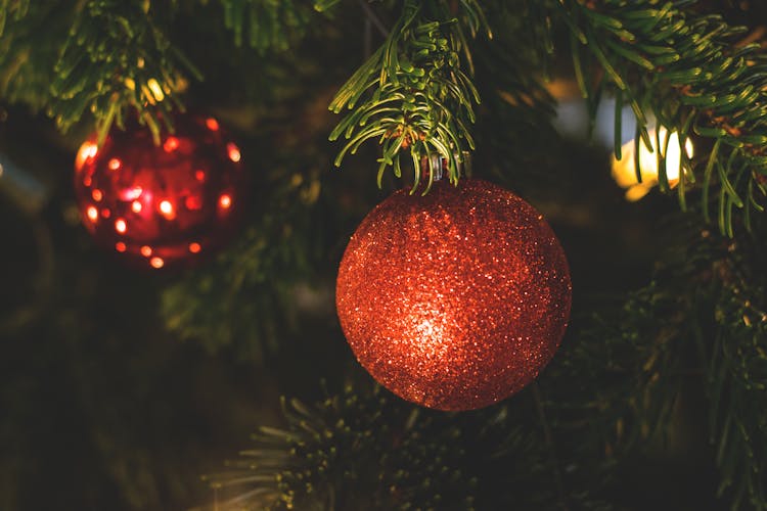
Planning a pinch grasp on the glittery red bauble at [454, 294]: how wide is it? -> 6.0 centimeters.
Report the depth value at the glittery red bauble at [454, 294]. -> 25.5 centimeters.
